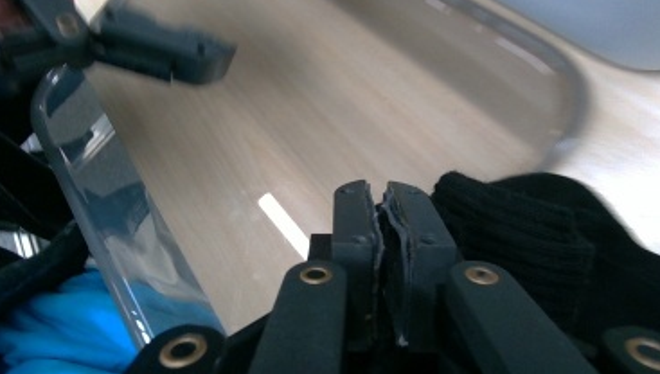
**Of the spot at pixel (292, 234) and the spot at pixel (35, 365), which sits deeper in the scene?**
The spot at pixel (35, 365).

**I'd like to know the distance between the spot at pixel (347, 141) and the spot at pixel (378, 6).**
3.0 inches.

**I'd like the distance from the camera to the spot at pixel (378, 6).**
8.0 inches.

**distance camera the spot at pixel (347, 141)**
7.5 inches.

**Which is closer to the camera if you compare the spot at pixel (85, 319) and the spot at pixel (169, 204)?**
The spot at pixel (169, 204).

**I want to know how far the spot at pixel (373, 58) is from the camera.**
7.7 inches.

